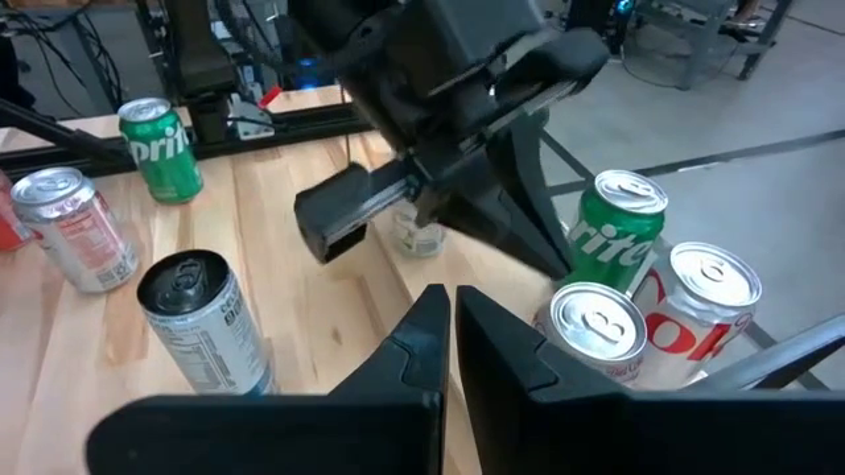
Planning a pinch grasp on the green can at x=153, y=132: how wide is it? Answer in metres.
0.065 metres
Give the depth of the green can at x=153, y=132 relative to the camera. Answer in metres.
0.491 metres
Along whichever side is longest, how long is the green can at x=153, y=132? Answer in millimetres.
133 millimetres
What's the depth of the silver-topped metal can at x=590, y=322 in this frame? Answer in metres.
0.242 metres
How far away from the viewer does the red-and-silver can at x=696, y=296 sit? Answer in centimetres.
26.1 centimetres
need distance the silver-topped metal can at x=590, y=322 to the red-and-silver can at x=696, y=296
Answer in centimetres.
7.6 centimetres
